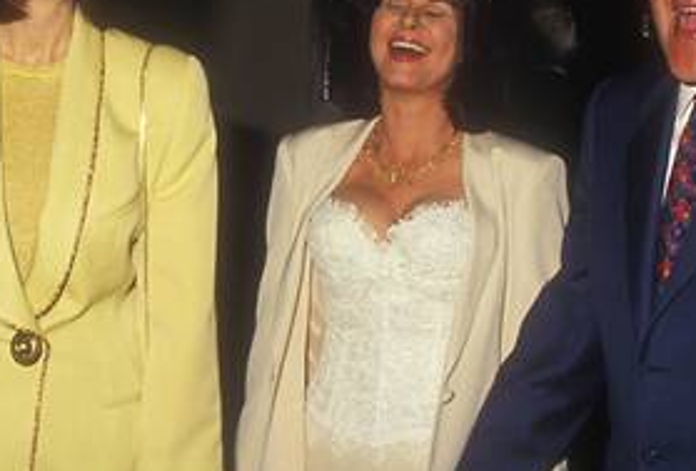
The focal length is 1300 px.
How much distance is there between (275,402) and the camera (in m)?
2.78

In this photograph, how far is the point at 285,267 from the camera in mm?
2821

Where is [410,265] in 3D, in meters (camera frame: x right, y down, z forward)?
(0.13, 0.06, 2.76)

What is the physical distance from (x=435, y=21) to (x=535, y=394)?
89 centimetres

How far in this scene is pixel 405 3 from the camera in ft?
9.48

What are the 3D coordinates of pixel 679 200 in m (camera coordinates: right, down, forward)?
(0.53, -0.06, 2.14)

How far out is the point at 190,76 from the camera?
2.21m

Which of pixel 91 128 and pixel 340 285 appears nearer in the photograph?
pixel 91 128

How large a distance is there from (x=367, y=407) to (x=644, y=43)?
9946 mm

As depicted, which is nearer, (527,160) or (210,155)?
(210,155)

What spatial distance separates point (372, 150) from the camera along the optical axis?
299 cm

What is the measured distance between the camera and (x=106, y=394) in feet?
6.95

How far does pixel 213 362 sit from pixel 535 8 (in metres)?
10.1

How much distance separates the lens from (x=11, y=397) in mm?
2062

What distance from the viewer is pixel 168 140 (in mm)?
2163

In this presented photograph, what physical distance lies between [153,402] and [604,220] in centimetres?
82

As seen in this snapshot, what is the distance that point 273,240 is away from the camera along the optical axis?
9.51 feet

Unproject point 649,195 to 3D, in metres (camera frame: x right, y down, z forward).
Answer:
(0.49, -0.07, 2.20)

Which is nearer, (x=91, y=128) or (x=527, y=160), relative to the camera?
(x=91, y=128)

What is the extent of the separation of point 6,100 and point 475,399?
112 cm

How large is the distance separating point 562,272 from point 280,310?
2.14ft
